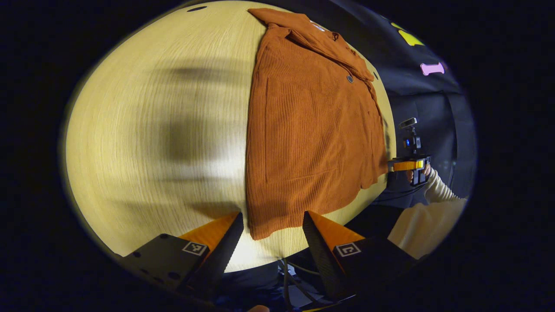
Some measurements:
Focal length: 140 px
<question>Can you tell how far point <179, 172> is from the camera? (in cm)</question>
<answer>About 9.9 cm</answer>
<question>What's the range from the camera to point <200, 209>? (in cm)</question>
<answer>About 11.1 cm</answer>
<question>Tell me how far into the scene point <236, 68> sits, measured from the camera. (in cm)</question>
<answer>About 11.4 cm</answer>
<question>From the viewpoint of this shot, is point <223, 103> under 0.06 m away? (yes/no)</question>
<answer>No</answer>
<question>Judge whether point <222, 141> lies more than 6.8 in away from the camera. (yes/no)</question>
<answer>No</answer>
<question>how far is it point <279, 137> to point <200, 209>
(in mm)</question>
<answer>About 116 mm</answer>
